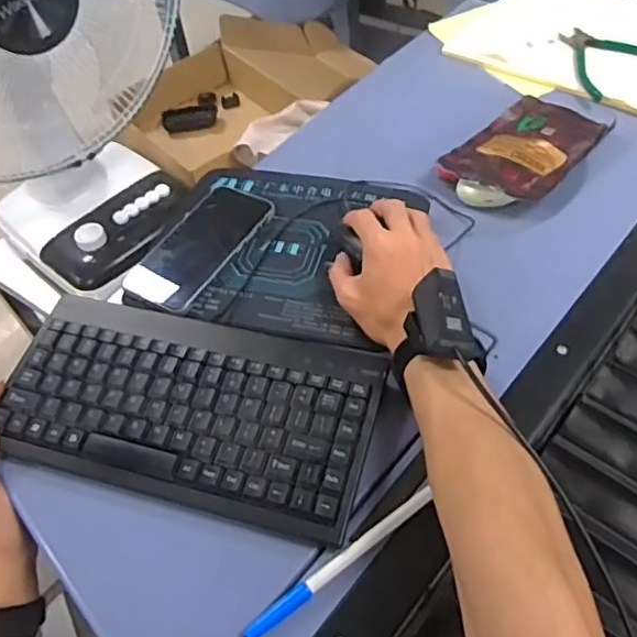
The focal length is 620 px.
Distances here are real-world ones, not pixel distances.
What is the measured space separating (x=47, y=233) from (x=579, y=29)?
83.2cm

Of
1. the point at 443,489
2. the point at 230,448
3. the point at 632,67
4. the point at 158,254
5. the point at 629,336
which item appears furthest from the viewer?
the point at 632,67

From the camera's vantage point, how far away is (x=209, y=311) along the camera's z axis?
546mm

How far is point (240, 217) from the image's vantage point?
0.61m

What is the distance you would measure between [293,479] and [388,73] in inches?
20.86

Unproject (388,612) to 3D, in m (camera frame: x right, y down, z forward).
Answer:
(0.044, 0.185, 0.390)

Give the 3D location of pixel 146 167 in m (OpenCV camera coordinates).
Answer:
(-0.297, -0.261, 1.059)

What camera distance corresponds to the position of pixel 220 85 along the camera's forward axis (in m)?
1.31

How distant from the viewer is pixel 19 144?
860mm

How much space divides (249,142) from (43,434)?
651 millimetres

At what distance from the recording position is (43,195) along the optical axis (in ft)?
3.36

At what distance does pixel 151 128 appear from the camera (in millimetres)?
1172

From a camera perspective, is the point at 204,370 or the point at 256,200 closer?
the point at 204,370

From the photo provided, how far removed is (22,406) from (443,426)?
0.32 metres

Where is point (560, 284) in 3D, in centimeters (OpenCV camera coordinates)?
(21.1, -3.0, 54.5)

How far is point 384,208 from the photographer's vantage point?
0.53m

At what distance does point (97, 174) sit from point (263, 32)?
1.814 feet

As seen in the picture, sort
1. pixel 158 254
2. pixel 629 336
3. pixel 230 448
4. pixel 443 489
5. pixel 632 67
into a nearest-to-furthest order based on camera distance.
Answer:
pixel 443 489 < pixel 230 448 < pixel 629 336 < pixel 158 254 < pixel 632 67

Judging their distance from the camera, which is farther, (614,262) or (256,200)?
(256,200)

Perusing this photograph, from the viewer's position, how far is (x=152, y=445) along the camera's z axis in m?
0.45

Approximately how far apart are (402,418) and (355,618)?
14.1cm

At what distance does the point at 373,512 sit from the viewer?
42.4cm

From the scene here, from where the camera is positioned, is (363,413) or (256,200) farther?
(256,200)
